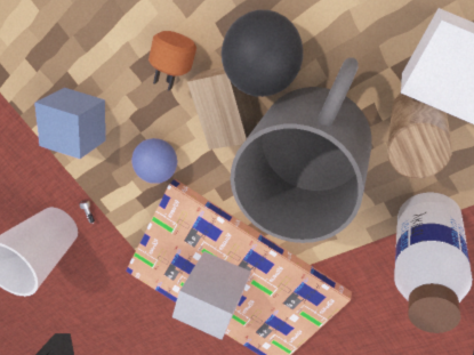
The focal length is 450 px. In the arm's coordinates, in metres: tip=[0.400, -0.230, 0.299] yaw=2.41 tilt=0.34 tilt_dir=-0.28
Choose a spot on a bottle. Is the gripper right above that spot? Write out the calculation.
Bottle: pixel (432, 261)
Going straight down, the gripper lands at: (362, 73)
Gap right in the picture ≈ 0.067 m
Gap up in the picture ≈ -0.091 m
Picture right, in the arm's axes = (cos(yaw), sin(yaw)) = (cos(2.41), sin(2.41)) = (-0.744, 0.668)
Picture up, in the arm's axes = (-sin(yaw), cos(yaw)) = (-0.668, -0.744)
Move = gap right × picture right + gap up × picture up = 0.067 × (-0.744, 0.668) + (-0.091) × (-0.668, -0.744) = (0.011, 0.112) m
Target = tip + move = (0.400, -0.230) + (0.011, 0.112) = (0.411, -0.118) m
Distance to move = √(0.011² + 0.112²) = 0.113 m
Lined up (within 0.02 m)? 0.113 ≥ 0.02, so no
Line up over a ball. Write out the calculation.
Ball: pixel (262, 53)
Going straight down, the gripper lands at: (362, 73)
Gap right in the picture ≈ -0.061 m
Gap up in the picture ≈ 0.022 m
Picture right, in the arm's axes = (cos(yaw), sin(yaw)) = (cos(2.41), sin(2.41)) = (-0.744, 0.668)
Picture up, in the arm's axes = (-sin(yaw), cos(yaw)) = (-0.668, -0.744)
Move = gap right × picture right + gap up × picture up = -0.061 × (-0.744, 0.668) + 0.022 × (-0.668, -0.744) = (0.031, -0.057) m
Target = tip + move = (0.400, -0.230) + (0.031, -0.057) = (0.431, -0.287) m
Distance to move = √(0.031² + (-0.057)²) = 0.065 m
Lined up to begin with (within 0.02 m)? 0.065 ≥ 0.02, so no
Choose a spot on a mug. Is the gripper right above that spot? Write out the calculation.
Mug: pixel (305, 164)
Going straight down, the gripper lands at: (362, 73)
Gap right in the picture ≈ -0.034 m
Gap up in the picture ≈ -0.077 m
Picture right, in the arm's axes = (cos(yaw), sin(yaw)) = (cos(2.41), sin(2.41)) = (-0.744, 0.668)
Picture up, in the arm's axes = (-sin(yaw), cos(yaw)) = (-0.668, -0.744)
Move = gap right × picture right + gap up × picture up = -0.034 × (-0.744, 0.668) + (-0.077) × (-0.668, -0.744) = (0.077, 0.035) m
Target = tip + move = (0.400, -0.230) + (0.077, 0.035) = (0.477, -0.195) m
Distance to move = √(0.077² + 0.035²) = 0.085 m
Lined up (within 0.02 m)? 0.085 ≥ 0.02, so no
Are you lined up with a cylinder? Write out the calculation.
Cylinder: pixel (418, 138)
Going straight down, the gripper lands at: (362, 73)
Gap right in the picture ≈ 0.041 m
Gap up in the picture ≈ -0.013 m
Picture right, in the arm's axes = (cos(yaw), sin(yaw)) = (cos(2.41), sin(2.41)) = (-0.744, 0.668)
Picture up, in the arm's axes = (-sin(yaw), cos(yaw)) = (-0.668, -0.744)
Move = gap right × picture right + gap up × picture up = 0.041 × (-0.744, 0.668) + (-0.013) × (-0.668, -0.744) = (-0.022, 0.037) m
Target = tip + move = (0.400, -0.230) + (-0.022, 0.037) = (0.378, -0.193) m
Distance to move = √((-0.022)² + 0.037²) = 0.043 m
Lined up (within 0.02 m)? 0.043 ≥ 0.02, so no
